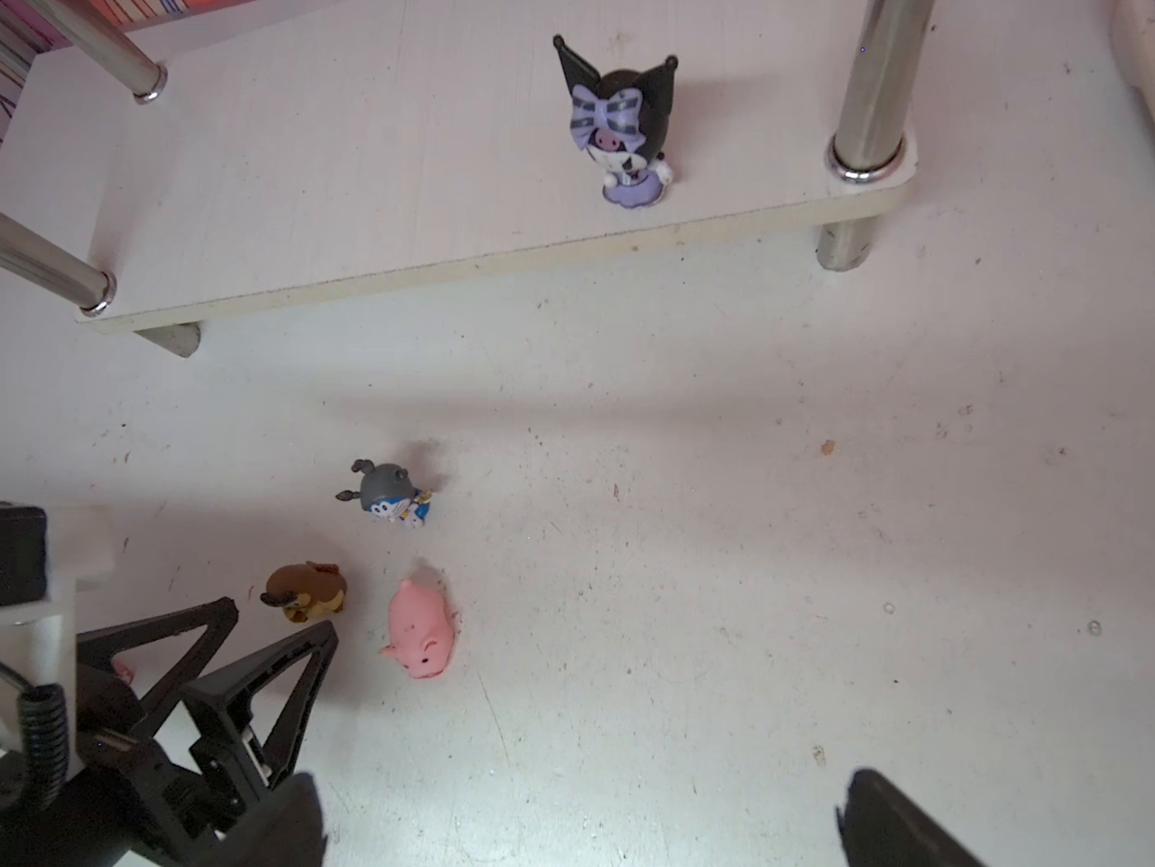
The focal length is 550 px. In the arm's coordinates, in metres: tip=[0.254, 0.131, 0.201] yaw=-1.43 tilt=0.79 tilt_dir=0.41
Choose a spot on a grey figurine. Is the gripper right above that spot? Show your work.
Grey figurine: pixel (388, 497)
Spot straight below the gripper: (681, 715)
Gap right in the picture ≈ -0.152 m
Gap up in the picture ≈ 0.104 m
Picture right, in the arm's axes = (cos(yaw), sin(yaw)) = (cos(-1.43), sin(-1.43)) = (0.140, -0.990)
Picture up, in the arm's axes = (-sin(yaw), cos(yaw)) = (0.990, 0.140)
Move = gap right · picture right + gap up · picture up = -0.152 · (0.140, -0.990) + 0.104 · (0.990, 0.140) = (0.082, 0.165) m
Target = tip + move = (0.254, 0.131) + (0.082, 0.165) = (0.336, 0.296) m
Length of the move = √(0.082² + 0.165²) = 0.184 m
Lined up (within 0.02 m)? 0.184 ≥ 0.02, so no
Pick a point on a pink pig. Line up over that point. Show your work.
Pink pig: pixel (416, 617)
Spot straight below the gripper: (681, 715)
Gap right in the picture ≈ -0.137 m
Gap up in the picture ≈ 0.044 m
Picture right, in the arm's axes = (cos(yaw), sin(yaw)) = (cos(-1.43), sin(-1.43)) = (0.140, -0.990)
Picture up, in the arm's axes = (-sin(yaw), cos(yaw)) = (0.990, 0.140)
Move = gap right · picture right + gap up · picture up = -0.137 · (0.140, -0.990) + 0.044 · (0.990, 0.140) = (0.024, 0.142) m
Target = tip + move = (0.254, 0.131) + (0.024, 0.142) = (0.278, 0.273) m
Length of the move = √(0.024² + 0.142²) = 0.144 m
Lined up before the move (within 0.02 m)? 0.144 ≥ 0.02, so no
